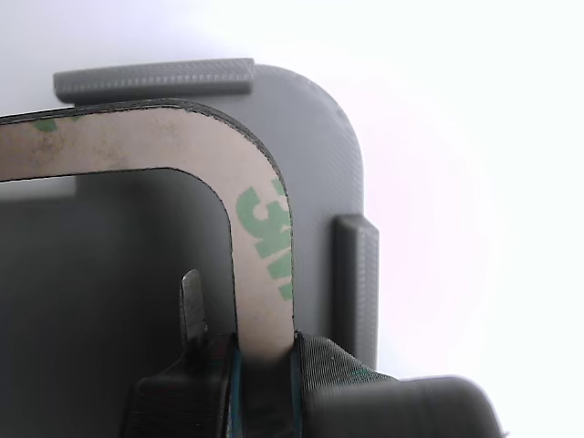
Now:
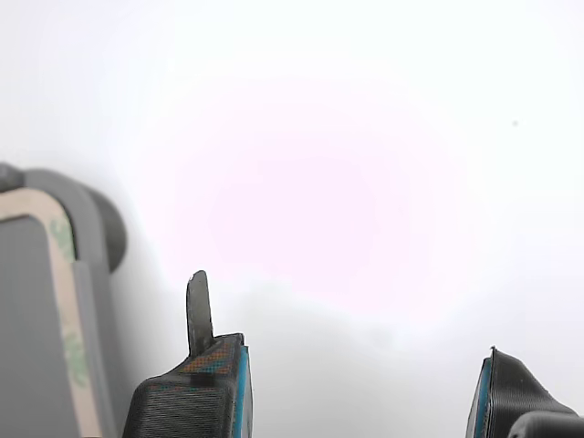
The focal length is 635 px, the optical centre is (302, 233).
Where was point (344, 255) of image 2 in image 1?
[561, 219]
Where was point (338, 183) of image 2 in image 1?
[569, 143]
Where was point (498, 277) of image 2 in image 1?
out of view
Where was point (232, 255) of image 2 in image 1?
[455, 200]
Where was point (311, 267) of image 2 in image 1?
[530, 228]
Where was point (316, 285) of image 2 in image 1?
[530, 247]
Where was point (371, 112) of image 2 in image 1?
out of view
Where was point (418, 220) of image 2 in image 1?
out of view
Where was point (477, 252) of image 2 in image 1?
out of view
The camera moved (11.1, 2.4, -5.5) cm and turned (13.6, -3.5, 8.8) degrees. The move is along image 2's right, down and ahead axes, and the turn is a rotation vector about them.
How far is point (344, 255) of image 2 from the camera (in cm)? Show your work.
In image 1: (561, 219)
Lens distortion: too large to triangulate
Depth: about 29.7 cm
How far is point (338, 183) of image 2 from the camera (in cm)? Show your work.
In image 1: (569, 143)
Lens distortion: too large to triangulate
Depth: about 29.8 cm
